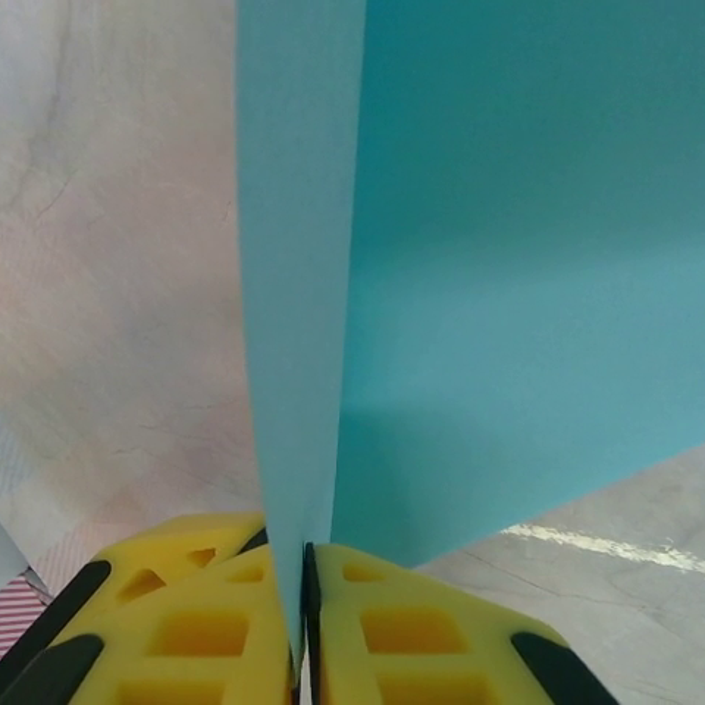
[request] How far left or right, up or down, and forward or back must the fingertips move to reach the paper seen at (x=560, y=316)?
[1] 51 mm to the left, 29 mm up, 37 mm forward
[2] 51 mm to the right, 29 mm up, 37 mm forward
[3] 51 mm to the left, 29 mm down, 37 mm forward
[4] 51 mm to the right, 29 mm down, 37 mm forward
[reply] 2
